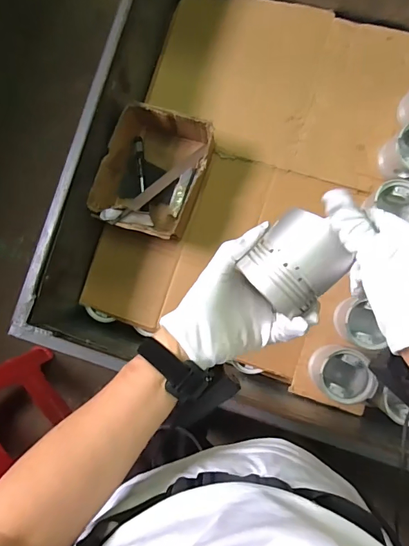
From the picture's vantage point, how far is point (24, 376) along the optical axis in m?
1.19

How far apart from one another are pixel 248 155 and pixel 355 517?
60.2 cm

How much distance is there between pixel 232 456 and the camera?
413mm

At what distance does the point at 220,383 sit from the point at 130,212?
38.6cm

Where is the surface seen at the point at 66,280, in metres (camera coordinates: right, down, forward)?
(-0.239, 0.013, 0.705)

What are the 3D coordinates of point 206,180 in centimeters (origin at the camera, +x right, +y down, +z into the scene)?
(0.3, -17.5, 77.0)

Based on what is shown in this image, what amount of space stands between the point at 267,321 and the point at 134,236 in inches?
16.37

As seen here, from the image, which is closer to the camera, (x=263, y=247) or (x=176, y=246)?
(x=263, y=247)

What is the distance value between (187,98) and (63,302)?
17.65 inches

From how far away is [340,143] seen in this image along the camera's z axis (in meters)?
0.75

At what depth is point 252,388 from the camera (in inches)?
27.38

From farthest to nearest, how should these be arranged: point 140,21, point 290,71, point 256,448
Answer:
1. point 290,71
2. point 140,21
3. point 256,448

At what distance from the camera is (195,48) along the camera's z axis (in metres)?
0.79

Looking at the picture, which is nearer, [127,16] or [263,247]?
[263,247]

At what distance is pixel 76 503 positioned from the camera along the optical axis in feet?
1.04

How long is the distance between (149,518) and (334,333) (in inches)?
18.67

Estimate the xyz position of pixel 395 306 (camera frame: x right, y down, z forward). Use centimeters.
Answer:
(15.3, 2.7, 33.0)

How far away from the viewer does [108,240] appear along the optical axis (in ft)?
2.53

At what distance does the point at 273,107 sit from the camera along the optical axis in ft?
2.53

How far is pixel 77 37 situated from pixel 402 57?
1433mm

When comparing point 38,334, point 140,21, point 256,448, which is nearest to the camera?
point 256,448

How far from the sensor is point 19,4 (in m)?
1.50
